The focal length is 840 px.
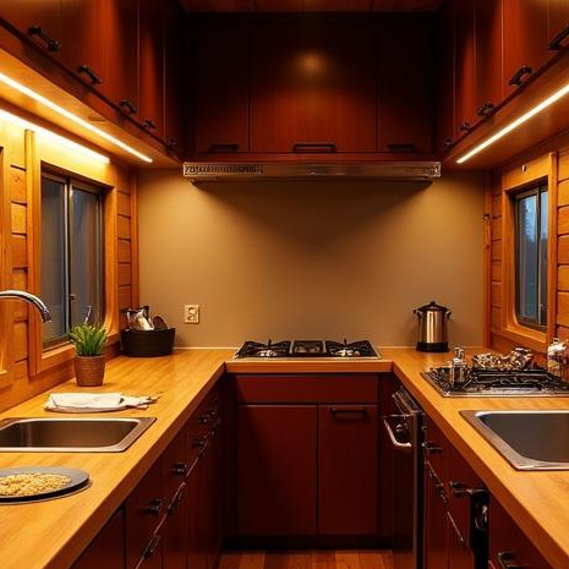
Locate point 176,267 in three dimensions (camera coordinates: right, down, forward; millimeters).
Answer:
(-585, -91, 4613)

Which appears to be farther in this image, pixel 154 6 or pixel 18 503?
pixel 154 6

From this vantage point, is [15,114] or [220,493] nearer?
[15,114]

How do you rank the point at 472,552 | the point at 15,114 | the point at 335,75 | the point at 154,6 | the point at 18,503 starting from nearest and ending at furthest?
1. the point at 18,503
2. the point at 472,552
3. the point at 15,114
4. the point at 154,6
5. the point at 335,75

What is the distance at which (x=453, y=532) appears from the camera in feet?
7.60

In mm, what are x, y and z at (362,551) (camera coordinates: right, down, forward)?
(380, 1296, 4030)

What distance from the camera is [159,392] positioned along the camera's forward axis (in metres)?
3.05

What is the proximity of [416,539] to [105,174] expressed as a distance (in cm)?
218

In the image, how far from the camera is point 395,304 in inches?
180

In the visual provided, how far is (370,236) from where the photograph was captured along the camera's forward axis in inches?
180

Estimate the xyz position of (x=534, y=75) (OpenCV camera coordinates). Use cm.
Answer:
(71, -59, 238)

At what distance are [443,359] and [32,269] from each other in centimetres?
202

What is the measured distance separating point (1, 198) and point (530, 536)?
2.00 metres

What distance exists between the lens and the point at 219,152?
169 inches

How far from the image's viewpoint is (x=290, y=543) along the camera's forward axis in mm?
4052

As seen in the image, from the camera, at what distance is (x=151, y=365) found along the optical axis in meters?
3.89

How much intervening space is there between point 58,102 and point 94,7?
311 mm

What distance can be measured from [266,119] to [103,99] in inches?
62.9

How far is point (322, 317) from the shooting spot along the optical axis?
4597 millimetres

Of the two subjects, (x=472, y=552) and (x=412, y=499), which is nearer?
(x=472, y=552)

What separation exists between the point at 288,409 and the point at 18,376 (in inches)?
59.3

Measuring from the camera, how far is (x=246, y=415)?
13.1 feet

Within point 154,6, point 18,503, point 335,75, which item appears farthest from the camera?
point 335,75
